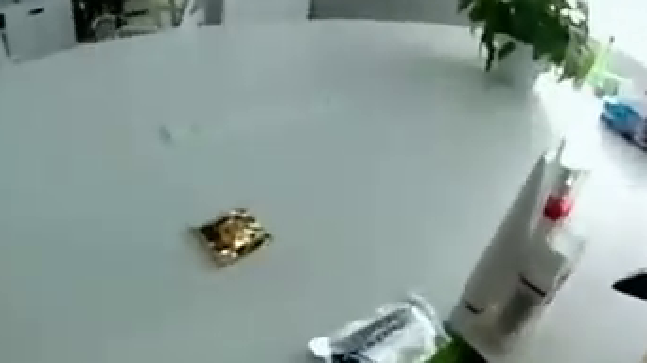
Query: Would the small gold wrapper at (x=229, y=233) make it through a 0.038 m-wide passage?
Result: no
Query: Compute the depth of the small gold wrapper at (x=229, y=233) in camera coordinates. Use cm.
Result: Depth: 39.3 cm.
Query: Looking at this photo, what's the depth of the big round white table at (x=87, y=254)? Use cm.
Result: The depth is 34.8 cm.
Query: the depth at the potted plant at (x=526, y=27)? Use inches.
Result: It's roughly 32.0 in from the lens.
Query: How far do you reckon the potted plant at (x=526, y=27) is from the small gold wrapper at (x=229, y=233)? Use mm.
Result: My estimate is 873 mm.
